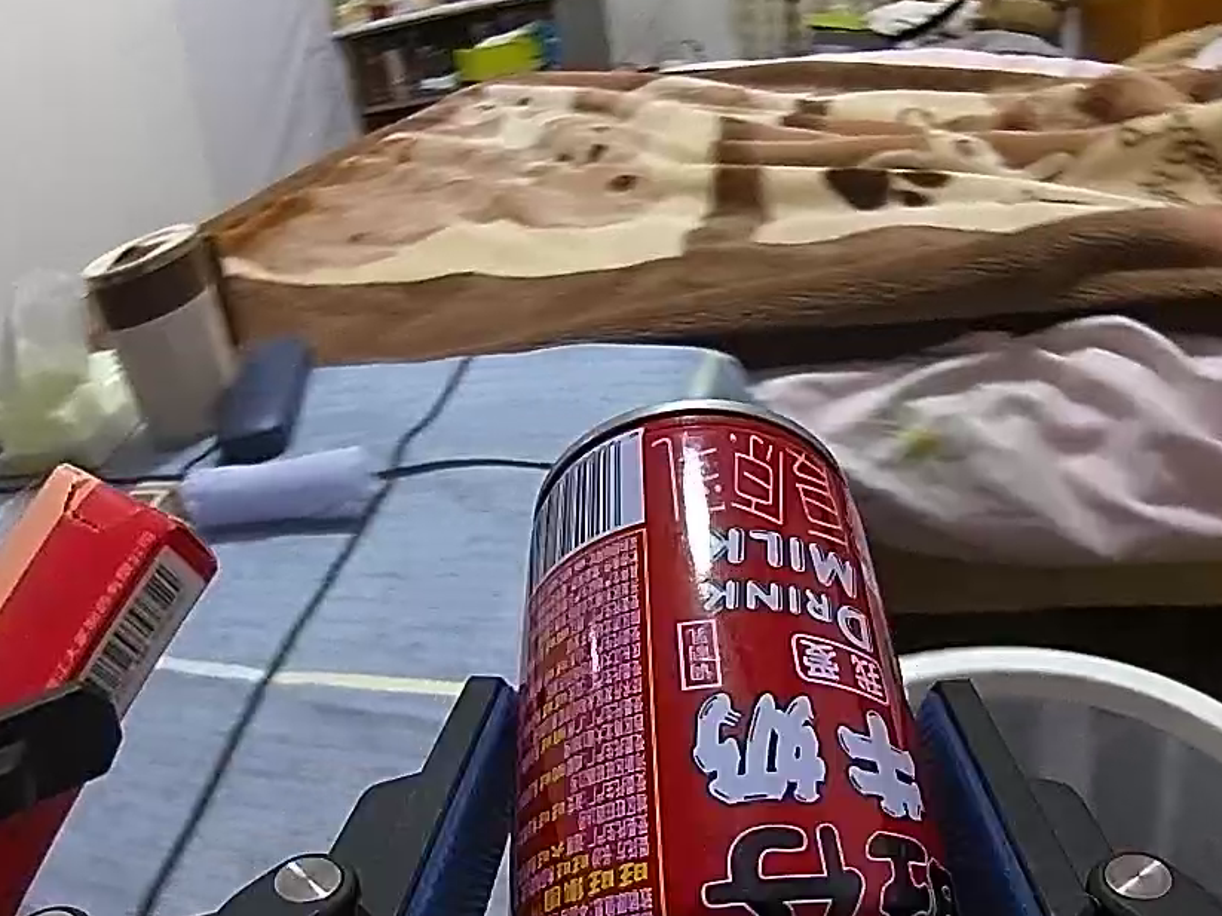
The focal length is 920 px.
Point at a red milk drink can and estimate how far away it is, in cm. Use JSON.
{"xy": [726, 854], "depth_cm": 8.4}
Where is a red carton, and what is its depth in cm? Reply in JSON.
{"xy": [91, 587], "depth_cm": 14.7}
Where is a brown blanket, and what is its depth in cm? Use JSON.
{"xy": [792, 211], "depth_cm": 93.5}
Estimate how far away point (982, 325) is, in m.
0.641
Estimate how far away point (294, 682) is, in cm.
34.8
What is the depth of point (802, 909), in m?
0.080
